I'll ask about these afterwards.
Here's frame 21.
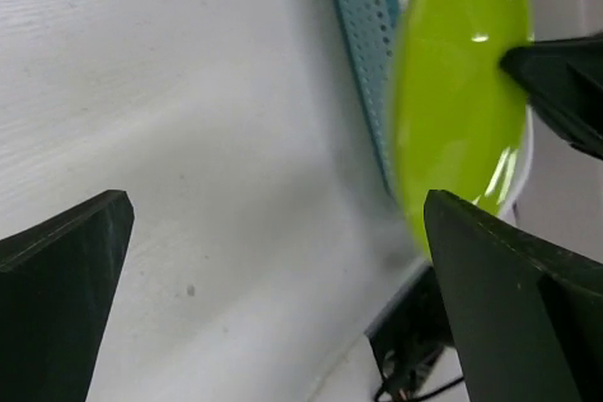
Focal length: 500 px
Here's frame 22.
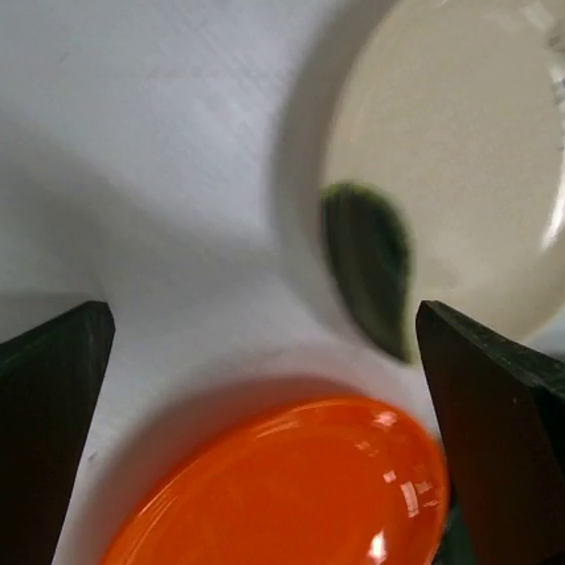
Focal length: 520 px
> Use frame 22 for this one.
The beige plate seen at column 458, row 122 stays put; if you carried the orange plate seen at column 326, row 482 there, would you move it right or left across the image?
right
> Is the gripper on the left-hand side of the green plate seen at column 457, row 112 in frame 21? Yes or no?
yes
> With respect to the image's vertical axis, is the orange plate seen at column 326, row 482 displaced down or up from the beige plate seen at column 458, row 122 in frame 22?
down
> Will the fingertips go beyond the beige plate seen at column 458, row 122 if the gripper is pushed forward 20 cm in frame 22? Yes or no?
yes
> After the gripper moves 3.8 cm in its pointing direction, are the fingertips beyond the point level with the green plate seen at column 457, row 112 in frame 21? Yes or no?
no
